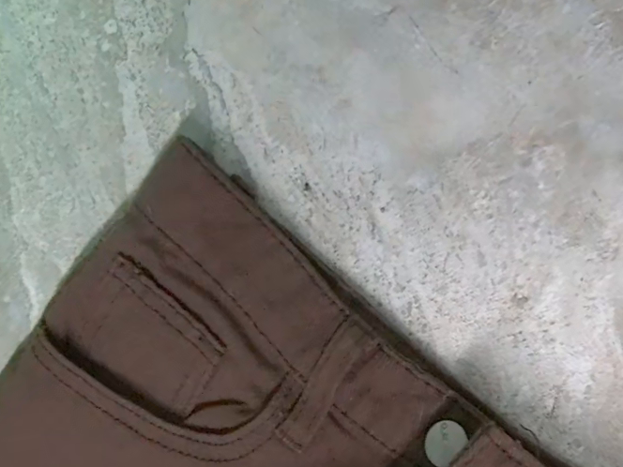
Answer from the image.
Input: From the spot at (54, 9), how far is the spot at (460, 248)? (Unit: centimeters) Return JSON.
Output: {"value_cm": 20.6}
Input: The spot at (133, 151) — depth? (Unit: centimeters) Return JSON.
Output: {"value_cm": 29.8}
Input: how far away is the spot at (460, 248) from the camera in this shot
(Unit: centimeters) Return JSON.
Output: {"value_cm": 24.2}
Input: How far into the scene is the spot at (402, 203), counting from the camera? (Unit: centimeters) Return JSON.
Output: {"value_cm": 25.3}
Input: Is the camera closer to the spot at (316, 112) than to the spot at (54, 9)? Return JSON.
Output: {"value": true}
